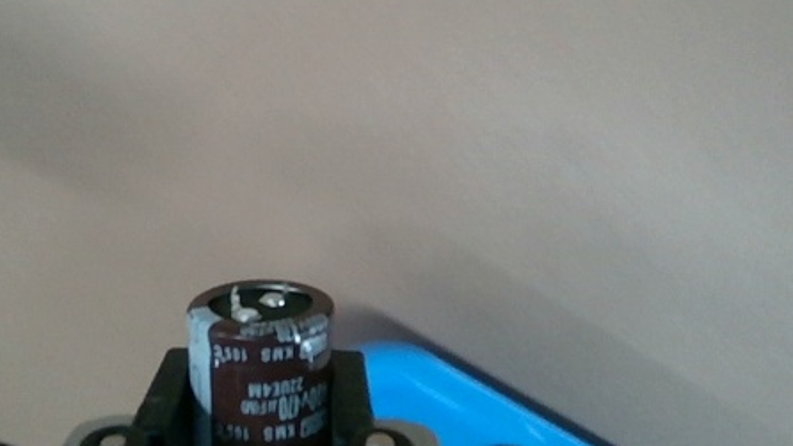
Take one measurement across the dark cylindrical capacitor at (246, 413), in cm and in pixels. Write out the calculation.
Real span ~ 2.6 cm
Opposite edges: (196, 413), (328, 413)
Span in the image = 328 - 196 = 132 px
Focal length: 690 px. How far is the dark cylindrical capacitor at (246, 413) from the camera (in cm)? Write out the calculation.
Distance = focal length * real span / span in the image = 690 * 2.6 / 132 = 13.6 cm
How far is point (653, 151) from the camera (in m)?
0.31
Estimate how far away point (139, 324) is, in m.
0.32
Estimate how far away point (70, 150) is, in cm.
29.8
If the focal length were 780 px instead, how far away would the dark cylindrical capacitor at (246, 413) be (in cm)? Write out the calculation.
Distance = focal length * real span / span in the image = 780 * 2.6 / 132 = 15.4 cm
